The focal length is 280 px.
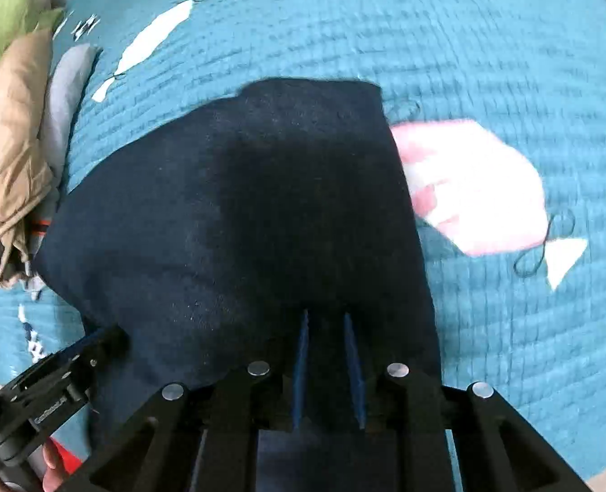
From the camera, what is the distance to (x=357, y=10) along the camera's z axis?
15.6cm

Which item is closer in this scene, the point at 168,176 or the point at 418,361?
the point at 418,361

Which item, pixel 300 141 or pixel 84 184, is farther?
pixel 84 184

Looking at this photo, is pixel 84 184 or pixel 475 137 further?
pixel 84 184

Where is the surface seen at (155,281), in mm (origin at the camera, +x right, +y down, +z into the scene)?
(-90, 21, 152)

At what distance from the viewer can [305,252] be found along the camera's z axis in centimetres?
13.4

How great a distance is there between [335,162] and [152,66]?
222 millimetres

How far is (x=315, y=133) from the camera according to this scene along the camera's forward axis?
0.143m

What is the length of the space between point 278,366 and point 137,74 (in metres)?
0.293

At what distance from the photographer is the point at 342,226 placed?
0.436 ft

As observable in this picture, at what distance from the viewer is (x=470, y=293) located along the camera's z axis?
0.125m

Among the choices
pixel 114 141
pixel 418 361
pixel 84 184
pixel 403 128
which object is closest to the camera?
pixel 418 361

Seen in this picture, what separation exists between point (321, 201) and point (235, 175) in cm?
5.1

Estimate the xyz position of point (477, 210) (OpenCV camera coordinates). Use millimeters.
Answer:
(93, -19, 127)

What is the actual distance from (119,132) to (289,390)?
0.848ft

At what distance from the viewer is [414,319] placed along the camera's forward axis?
117 mm

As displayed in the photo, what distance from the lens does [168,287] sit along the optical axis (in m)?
0.149

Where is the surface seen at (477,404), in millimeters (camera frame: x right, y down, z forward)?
(48, 45, 57)

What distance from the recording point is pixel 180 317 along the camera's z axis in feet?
0.475

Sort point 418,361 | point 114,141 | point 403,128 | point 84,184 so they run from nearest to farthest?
point 418,361 → point 403,128 → point 84,184 → point 114,141

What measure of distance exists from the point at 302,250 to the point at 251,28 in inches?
7.58

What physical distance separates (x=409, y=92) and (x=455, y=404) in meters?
0.165

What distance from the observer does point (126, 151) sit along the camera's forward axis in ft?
0.537
